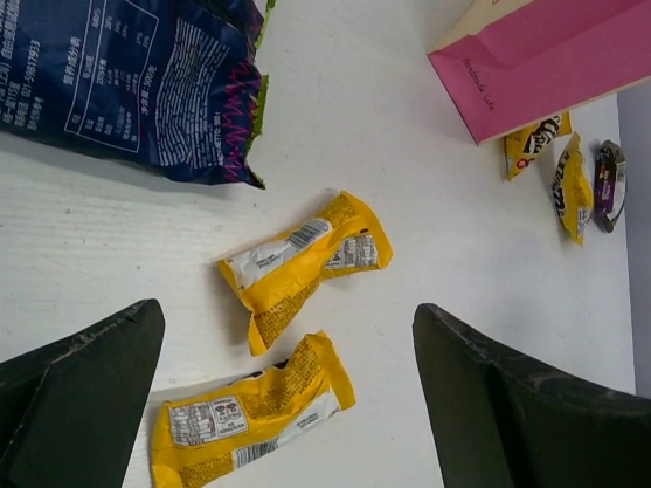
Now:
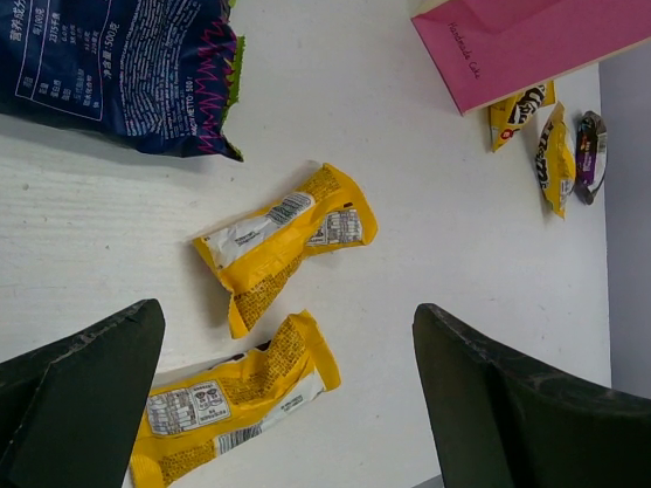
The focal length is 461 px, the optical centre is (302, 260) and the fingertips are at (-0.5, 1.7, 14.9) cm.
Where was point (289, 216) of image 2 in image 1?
[307, 241]
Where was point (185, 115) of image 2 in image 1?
[212, 146]
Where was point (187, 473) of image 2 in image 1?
[206, 484]
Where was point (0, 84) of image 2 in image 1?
[52, 121]
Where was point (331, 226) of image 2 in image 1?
[347, 251]
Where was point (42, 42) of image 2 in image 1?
[90, 85]
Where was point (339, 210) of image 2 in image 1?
[355, 235]
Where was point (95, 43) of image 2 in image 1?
[135, 84]
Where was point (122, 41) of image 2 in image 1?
[158, 82]
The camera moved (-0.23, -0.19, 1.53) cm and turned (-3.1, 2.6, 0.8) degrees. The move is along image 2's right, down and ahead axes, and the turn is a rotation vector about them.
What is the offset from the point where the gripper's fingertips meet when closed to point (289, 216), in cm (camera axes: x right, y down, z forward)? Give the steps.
In image 1: (307, 241)
Lens distortion: small
With the camera's turn undone = (307, 241) rotated by (3.1, -2.6, -0.8) degrees = (286, 216)
Parallax in x = 286 - 289 = -3 px, too small to triangulate
Depth ~ 28.3 cm
Right of the camera = (x - centre x) * depth / focal length = (289 - 302) * 28.3 / 461 = -0.8 cm
Down from the camera = (y - centre y) * depth / focal length = (216 - 260) * 28.3 / 461 = -2.7 cm
From the fingertips = (right, down, depth) - fingertips = (-0.8, -2.7, 28.3) - (-0.5, 1.7, 14.9) = (-0.3, -4.4, 13.4) cm
Between the fingers? no
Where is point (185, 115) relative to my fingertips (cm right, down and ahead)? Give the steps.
In image 1: (212, 146)
Lens distortion: small
With the camera's turn undone = (212, 146) rotated by (3.1, -2.6, -0.8) degrees = (187, 119)
Parallax in y = 119 - 115 = 4 px, too small to triangulate
Depth ~ 24.3 cm
Right of the camera = (x - centre x) * depth / focal length = (185 - 302) * 24.3 / 461 = -6.2 cm
Down from the camera = (y - centre y) * depth / focal length = (115 - 260) * 24.3 / 461 = -7.6 cm
From the fingertips = (right, down, depth) - fingertips = (-6.2, -7.6, 24.3) - (-0.5, 1.7, 14.9) = (-5.7, -9.3, 9.4) cm
Between the fingers? no
